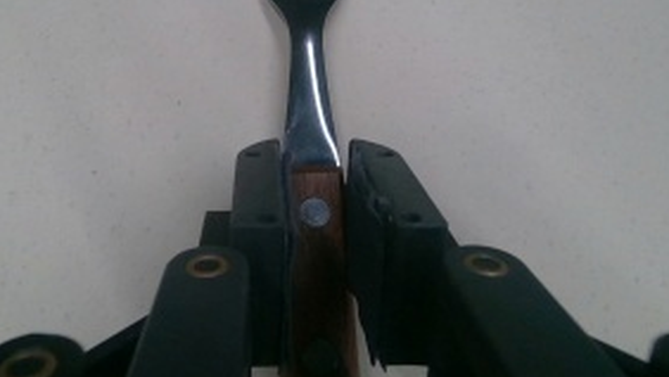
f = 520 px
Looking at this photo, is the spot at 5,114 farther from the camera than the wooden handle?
Yes
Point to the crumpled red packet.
This image doesn't seem to have a crumpled red packet in it.
